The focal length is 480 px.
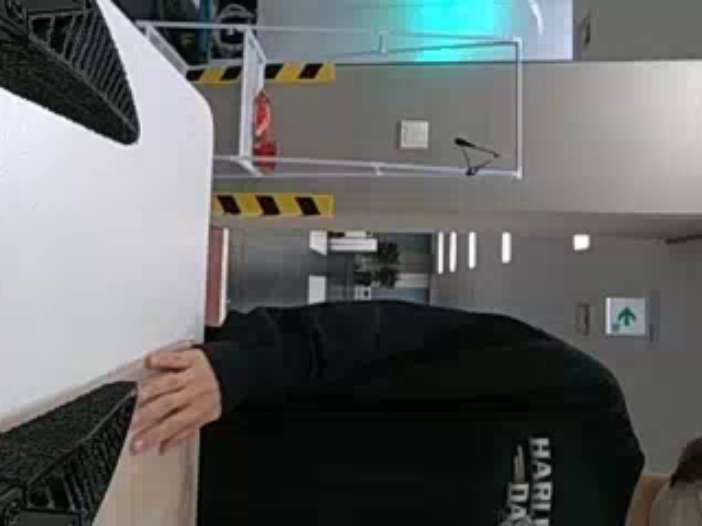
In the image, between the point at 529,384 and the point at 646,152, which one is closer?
the point at 529,384

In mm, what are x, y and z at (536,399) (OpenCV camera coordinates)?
(233, 174, 612)

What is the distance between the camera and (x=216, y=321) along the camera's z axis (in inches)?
118.94

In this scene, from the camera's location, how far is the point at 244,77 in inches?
75.21

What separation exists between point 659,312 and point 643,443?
0.854 m

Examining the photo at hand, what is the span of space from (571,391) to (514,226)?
6.920 ft

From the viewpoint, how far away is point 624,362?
11.044 ft

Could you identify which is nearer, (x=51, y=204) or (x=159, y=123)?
(x=51, y=204)

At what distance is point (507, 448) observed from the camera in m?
0.590

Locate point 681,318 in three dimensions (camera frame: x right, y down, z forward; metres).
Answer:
(1.851, 0.315, 2.745)

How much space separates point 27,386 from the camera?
31.8cm

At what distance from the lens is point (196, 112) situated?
581mm

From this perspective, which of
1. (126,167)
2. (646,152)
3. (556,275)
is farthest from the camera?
(556,275)

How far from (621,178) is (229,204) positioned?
1.760 m

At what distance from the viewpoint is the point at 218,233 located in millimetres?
3037

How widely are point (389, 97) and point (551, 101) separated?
71.7cm

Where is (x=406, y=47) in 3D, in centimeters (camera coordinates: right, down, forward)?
(25.6, -100.2, 220.6)

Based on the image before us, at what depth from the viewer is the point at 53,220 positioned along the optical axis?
0.341 m

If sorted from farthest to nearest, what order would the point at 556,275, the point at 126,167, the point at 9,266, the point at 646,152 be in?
the point at 556,275
the point at 646,152
the point at 126,167
the point at 9,266

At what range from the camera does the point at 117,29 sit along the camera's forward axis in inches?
16.18

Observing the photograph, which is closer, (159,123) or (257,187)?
(159,123)

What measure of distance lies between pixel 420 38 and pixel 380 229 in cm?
102.6

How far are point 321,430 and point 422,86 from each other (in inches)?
75.75
